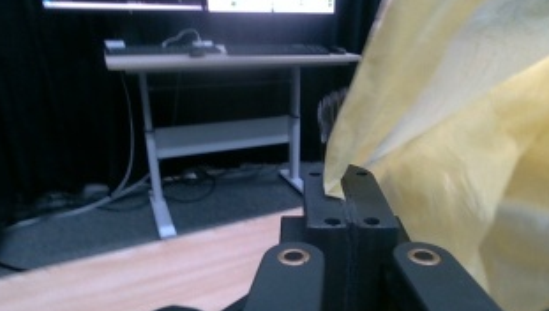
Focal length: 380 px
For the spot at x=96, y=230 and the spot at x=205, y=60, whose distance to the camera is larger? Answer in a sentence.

The spot at x=96, y=230 is further.

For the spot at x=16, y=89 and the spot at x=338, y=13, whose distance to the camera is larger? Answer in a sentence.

The spot at x=338, y=13 is further.

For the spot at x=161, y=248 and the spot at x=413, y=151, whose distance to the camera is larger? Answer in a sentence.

The spot at x=161, y=248 is further.

